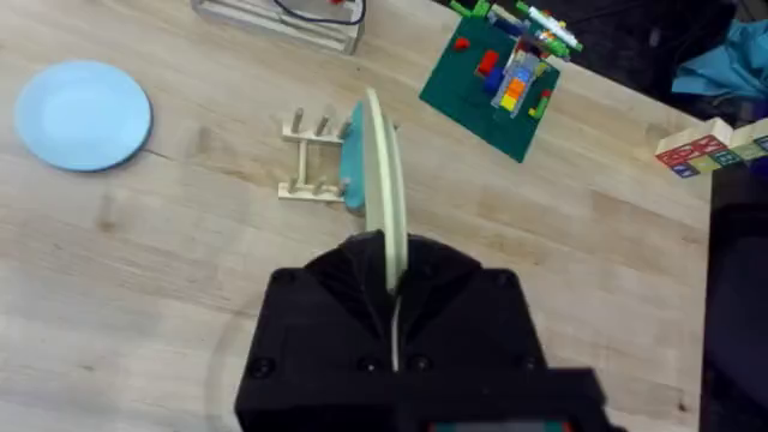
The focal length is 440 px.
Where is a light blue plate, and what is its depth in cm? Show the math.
Pixel: (84, 109)
Edges: (83, 61), (83, 171)
Apparent size = 171 - 61 = 110 px
Actual size ≈ 11.4 cm
Depth = focal length · actual size / apparent size = 440 · 11.4 / 110 = 45.6 cm
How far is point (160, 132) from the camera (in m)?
0.455
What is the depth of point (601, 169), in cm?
61.8
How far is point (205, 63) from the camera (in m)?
0.483
